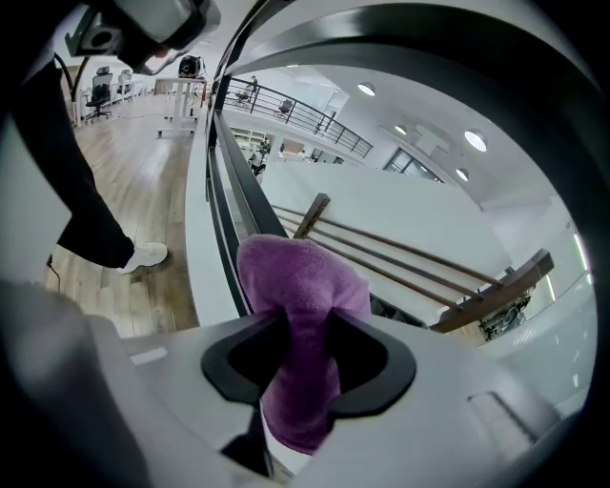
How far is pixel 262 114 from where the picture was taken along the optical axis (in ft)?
12.385

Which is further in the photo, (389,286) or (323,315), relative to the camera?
(389,286)

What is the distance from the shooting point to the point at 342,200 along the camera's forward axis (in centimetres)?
177.1

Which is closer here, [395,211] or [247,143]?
[395,211]

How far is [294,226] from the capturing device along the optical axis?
2558 millimetres

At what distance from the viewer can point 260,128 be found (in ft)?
11.948

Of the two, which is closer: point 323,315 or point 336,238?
point 323,315

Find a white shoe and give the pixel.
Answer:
[143,256]

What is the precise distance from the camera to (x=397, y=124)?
488.4cm

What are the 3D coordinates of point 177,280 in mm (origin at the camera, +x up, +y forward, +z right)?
(-186, 508, -594)

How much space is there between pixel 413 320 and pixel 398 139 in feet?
24.602

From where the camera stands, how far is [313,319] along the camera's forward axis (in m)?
0.084

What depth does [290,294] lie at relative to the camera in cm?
8.7

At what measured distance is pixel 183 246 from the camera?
2.016 feet

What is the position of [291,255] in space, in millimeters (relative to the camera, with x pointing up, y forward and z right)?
(-11, 94, -11)

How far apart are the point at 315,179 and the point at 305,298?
2.209 metres

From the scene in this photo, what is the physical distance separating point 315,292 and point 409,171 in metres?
8.222

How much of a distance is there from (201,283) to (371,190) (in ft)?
5.454

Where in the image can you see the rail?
(243,194)

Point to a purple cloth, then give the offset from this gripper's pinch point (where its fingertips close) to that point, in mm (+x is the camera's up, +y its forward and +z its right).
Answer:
[300,287], offset (23, -19, 2)
